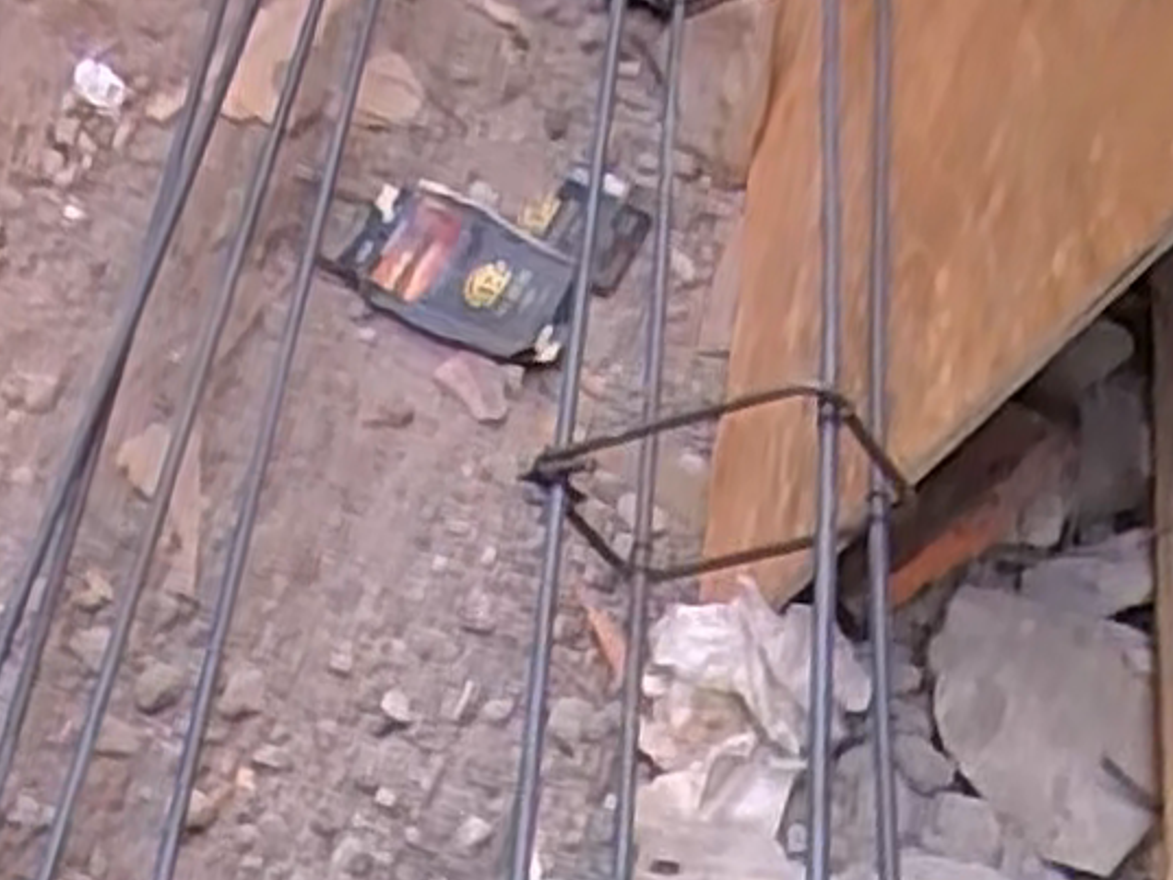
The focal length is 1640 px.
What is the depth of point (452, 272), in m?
0.772
